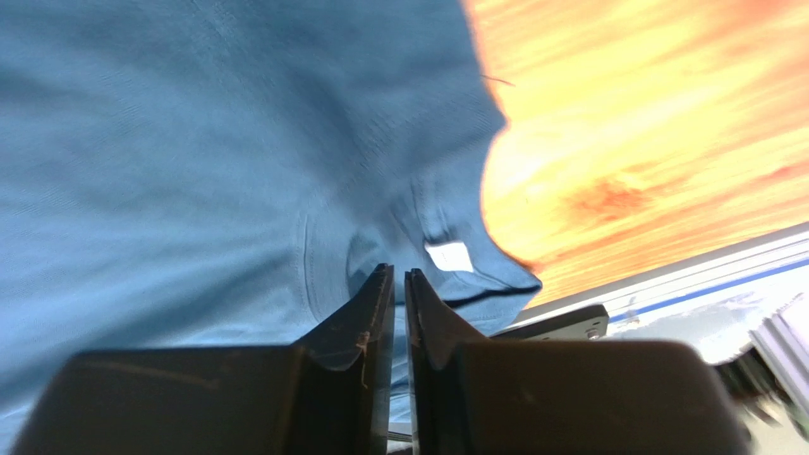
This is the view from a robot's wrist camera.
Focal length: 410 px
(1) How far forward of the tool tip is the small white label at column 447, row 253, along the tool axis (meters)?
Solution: Roughly 0.034 meters ahead of the tips.
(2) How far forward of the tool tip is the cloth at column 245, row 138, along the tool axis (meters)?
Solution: Roughly 0.015 meters ahead of the tips.
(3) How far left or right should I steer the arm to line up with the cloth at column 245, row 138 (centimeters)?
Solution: It comes to 4.5 centimeters to the left.
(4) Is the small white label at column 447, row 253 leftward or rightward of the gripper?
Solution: Right.
